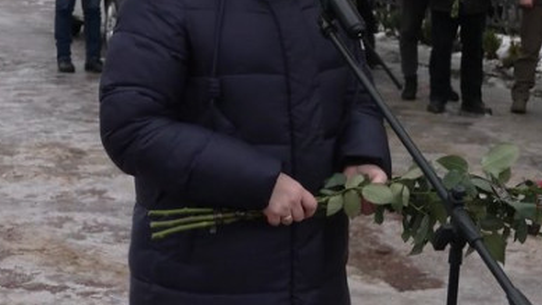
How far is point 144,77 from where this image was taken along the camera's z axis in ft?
9.65

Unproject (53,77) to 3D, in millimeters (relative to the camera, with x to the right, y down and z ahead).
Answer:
(-1920, -664, 12808)

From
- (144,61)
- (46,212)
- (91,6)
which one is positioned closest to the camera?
(144,61)

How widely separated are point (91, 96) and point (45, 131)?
175 centimetres

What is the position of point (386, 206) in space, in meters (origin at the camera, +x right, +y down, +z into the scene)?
(0.24, 0.11, 3.07)

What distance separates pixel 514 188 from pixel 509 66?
11.5 metres

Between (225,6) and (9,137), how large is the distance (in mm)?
6930

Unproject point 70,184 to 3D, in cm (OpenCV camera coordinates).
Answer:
(-115, 18, 832)

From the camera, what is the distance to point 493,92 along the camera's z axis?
42.7 ft

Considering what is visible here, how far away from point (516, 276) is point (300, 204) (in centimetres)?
400

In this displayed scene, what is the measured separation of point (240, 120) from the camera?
301 centimetres

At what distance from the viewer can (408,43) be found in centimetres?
1227

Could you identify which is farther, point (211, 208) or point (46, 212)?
point (46, 212)

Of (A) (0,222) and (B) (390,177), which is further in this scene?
(A) (0,222)

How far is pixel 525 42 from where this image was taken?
11.6 m

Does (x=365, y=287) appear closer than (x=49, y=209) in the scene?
Yes

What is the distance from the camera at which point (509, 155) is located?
125 inches

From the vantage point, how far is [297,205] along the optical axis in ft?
9.63

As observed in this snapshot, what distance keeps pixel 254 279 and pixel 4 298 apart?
3197 mm

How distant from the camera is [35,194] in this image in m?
8.04

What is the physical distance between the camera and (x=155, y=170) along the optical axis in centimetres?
294

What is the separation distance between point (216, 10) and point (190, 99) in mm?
194

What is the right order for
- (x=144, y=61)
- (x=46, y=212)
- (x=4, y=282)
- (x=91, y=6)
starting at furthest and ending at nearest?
(x=91, y=6) → (x=46, y=212) → (x=4, y=282) → (x=144, y=61)
